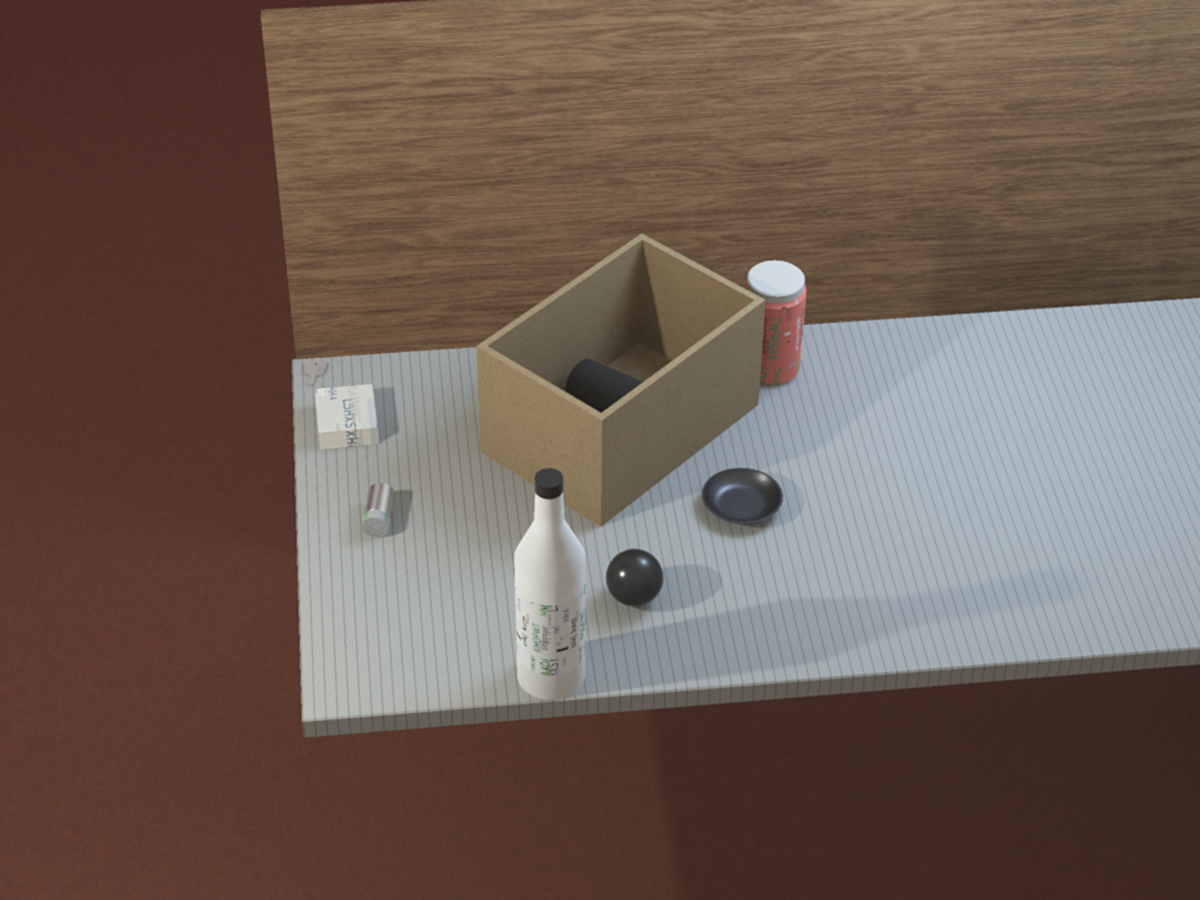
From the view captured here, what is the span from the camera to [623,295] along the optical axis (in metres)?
3.04

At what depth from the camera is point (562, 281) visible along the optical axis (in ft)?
11.51

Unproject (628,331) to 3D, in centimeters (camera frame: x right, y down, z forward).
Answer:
(3.7, -15.3, 309.5)

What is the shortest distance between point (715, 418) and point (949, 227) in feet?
2.37

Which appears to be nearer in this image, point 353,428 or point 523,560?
point 523,560

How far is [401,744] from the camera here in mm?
3544

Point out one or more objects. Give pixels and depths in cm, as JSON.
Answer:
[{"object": "ball", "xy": [634, 577], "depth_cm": 273.3}, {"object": "key", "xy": [314, 370], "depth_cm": 308.3}]

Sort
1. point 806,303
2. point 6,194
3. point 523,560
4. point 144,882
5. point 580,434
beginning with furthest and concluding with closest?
point 6,194 → point 806,303 → point 144,882 → point 580,434 → point 523,560

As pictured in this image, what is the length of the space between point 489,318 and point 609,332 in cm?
51.2

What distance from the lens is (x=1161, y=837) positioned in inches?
134.77

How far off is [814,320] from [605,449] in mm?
894

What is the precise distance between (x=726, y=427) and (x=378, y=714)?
0.62m

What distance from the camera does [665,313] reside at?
306.2 centimetres

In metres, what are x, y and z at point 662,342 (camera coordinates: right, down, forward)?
(0.081, -0.139, 3.098)

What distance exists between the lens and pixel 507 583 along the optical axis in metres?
2.81

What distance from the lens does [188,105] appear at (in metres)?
4.78

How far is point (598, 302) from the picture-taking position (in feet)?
9.87
